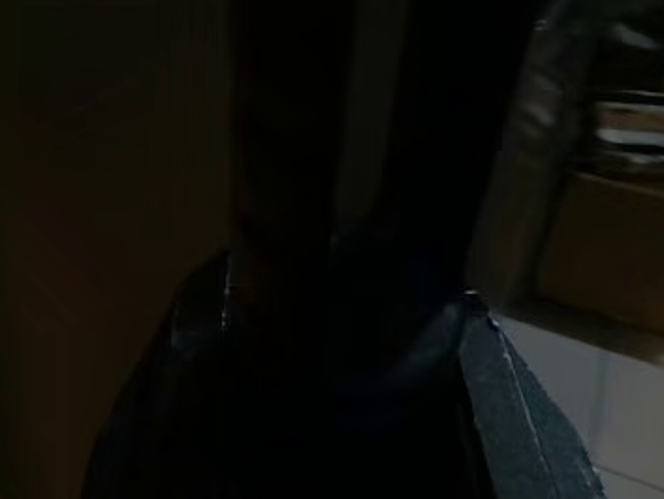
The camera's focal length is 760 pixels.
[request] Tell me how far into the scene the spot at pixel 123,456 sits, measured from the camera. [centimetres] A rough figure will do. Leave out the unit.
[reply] 7
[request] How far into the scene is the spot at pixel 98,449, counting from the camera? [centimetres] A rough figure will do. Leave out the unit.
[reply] 8
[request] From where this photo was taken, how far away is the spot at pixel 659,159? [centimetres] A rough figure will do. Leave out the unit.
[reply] 120
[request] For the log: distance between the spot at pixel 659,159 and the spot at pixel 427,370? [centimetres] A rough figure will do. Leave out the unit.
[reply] 124
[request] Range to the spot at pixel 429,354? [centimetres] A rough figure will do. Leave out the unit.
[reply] 7
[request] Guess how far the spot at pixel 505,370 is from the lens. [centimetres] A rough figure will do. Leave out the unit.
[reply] 7
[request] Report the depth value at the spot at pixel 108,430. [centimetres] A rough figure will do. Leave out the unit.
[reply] 8
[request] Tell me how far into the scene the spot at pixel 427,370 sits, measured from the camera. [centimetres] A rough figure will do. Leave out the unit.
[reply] 7
